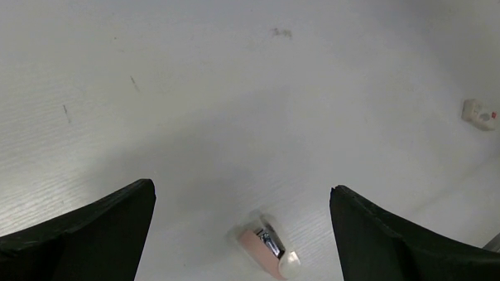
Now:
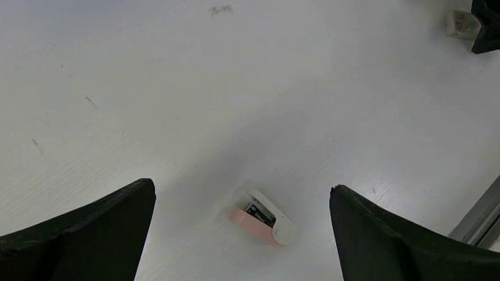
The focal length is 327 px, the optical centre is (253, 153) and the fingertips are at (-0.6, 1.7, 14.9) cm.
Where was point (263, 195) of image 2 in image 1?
[277, 224]
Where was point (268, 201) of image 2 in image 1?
[280, 231]
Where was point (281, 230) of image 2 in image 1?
[286, 264]
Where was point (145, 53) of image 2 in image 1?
[199, 52]
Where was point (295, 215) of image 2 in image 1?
[301, 250]
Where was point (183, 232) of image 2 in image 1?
[190, 242]
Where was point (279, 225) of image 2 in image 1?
[286, 258]
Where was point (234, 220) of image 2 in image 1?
[242, 241]
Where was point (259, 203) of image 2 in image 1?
[272, 231]
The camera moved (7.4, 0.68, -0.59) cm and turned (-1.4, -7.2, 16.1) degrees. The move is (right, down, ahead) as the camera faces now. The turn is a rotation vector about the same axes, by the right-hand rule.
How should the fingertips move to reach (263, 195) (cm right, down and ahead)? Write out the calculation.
Same point in image 1: (277, 224)
Lens distortion: small
With the camera's turn undone = (277, 224) rotated by (1.4, 7.2, -16.1) degrees = (336, 202)
Shift in x = 336 − 263 = 73 px
Pixels from centre = 336 − 253 = 83 px
Depth = (focal length × move right − pixels from centre × move ahead) ÷ shift = (327 × 7.4 − 83 × (-0.59)) ÷ 73 = (2419.8 − (-48.97)) ÷ 73 = 2468.77 ÷ 73 = 33.8 cm
Right of the camera = (x − centre x) × depth ÷ focal length = (263 − 253) × 33.8 ÷ 327 = 1.0 cm
Down from the camera = (y − centre y) × depth ÷ focal length = (195 − 153) × 33.8 ÷ 327 = 4.3 cm
Offset = (right, down, depth) − fingertips = (1.0, 4.3, 33.8) − (-0.6, 1.7, 14.9) = (1.6, 2.6, 18.9) cm
Between the fingers? no
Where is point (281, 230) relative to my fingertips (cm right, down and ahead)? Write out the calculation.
Same point in image 1: (286, 264)
Lens distortion: small
With the camera's turn undone = (286, 264) rotated by (1.4, 7.2, -16.1) degrees = (357, 239)
Shift in x = 357 − 281 = 76 px
Pixels from centre = 357 − 253 = 104 px
Depth = (focal length × move right − pixels from centre × move ahead) ÷ shift = (327 × 7.4 − 104 × (-0.59)) ÷ 76 = (2419.8 − (-61.36)) ÷ 76 = 2481.16 ÷ 76 = 32.6 cm
Right of the camera = (x − centre x) × depth ÷ focal length = (281 − 253) × 32.6 ÷ 327 = 2.8 cm
Down from the camera = (y − centre y) × depth ÷ focal length = (230 − 153) × 32.6 ÷ 327 = 7.7 cm
Offset = (right, down, depth) − fingertips = (2.8, 7.7, 32.6) − (-0.6, 1.7, 14.9) = (3.4, 6.0, 17.7) cm
Between the fingers? no
